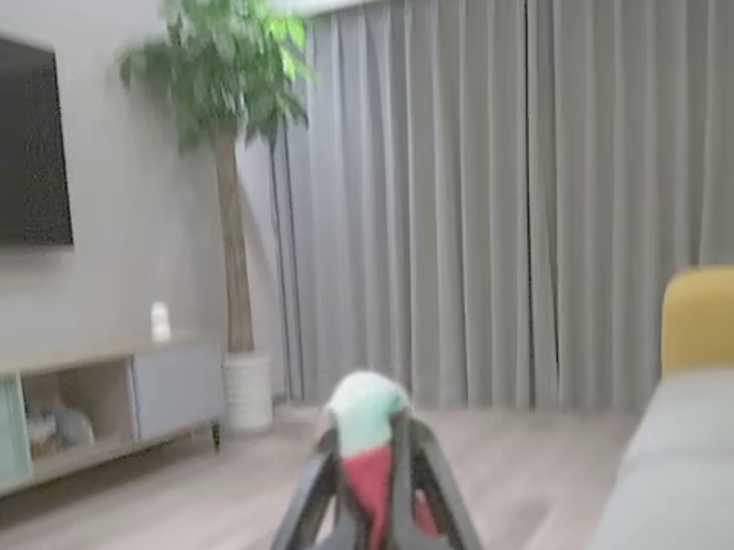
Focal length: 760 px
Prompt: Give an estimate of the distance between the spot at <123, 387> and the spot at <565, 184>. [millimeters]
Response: 2151 millimeters.

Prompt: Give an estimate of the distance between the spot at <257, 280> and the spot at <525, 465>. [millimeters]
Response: 1882 millimeters.

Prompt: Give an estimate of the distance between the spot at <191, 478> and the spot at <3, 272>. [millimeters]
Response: 980 millimeters.

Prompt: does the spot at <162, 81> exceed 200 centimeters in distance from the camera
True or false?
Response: True.

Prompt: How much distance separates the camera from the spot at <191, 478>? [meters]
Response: 2.703 meters.

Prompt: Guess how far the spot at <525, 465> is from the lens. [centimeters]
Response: 262.5 centimeters.

